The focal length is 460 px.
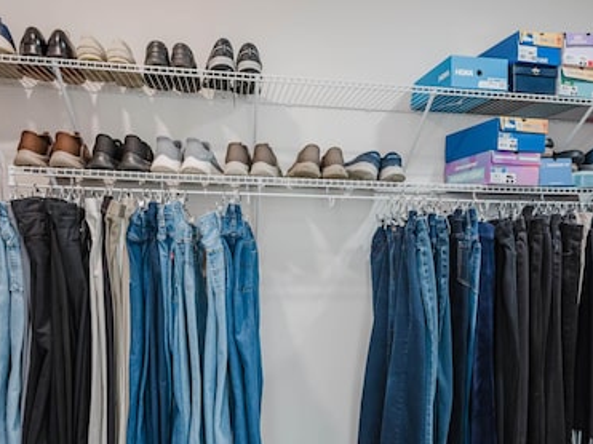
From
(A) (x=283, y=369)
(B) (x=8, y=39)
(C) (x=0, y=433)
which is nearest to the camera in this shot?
(C) (x=0, y=433)

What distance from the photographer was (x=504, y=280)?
156cm

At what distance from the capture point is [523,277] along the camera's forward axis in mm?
1567

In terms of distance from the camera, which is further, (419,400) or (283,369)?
(283,369)

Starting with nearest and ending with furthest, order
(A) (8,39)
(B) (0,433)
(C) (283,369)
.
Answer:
(B) (0,433), (A) (8,39), (C) (283,369)

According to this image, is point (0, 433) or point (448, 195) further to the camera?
point (448, 195)

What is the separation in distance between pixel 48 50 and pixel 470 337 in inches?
67.5

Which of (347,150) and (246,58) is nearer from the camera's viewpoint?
(246,58)

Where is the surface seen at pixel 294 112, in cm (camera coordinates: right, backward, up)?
(-1, -197, 45)

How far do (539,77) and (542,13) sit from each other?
60 centimetres

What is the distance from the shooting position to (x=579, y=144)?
220cm

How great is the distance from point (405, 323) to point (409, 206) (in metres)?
0.62

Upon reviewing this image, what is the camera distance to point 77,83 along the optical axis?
1821mm

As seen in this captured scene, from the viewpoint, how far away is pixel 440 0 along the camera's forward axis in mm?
2111

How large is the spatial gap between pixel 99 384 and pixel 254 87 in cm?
118

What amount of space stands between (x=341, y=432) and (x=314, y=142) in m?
1.25

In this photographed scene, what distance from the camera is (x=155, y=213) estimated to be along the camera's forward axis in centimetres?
148

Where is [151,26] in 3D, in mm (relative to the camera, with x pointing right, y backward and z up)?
(-574, -1892, 764)

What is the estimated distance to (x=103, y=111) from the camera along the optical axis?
1.85 metres

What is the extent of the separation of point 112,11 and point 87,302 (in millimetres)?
1164

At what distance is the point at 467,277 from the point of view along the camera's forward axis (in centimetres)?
156

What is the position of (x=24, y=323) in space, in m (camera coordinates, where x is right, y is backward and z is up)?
(-0.82, -1.36, -0.31)

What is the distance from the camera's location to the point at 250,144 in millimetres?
1933
